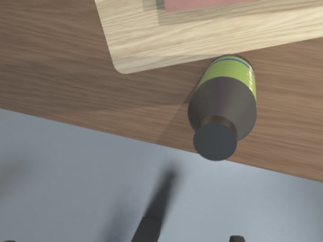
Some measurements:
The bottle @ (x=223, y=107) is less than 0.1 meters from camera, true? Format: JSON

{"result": false}

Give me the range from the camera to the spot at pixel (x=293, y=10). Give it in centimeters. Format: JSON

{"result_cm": 30.4}

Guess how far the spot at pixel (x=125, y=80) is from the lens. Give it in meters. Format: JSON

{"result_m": 0.388}

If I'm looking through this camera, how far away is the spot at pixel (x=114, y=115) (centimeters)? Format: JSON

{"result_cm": 41.5}

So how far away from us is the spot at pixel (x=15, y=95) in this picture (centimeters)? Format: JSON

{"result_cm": 44.9}

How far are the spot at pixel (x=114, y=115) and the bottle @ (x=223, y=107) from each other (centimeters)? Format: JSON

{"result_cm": 22.9}

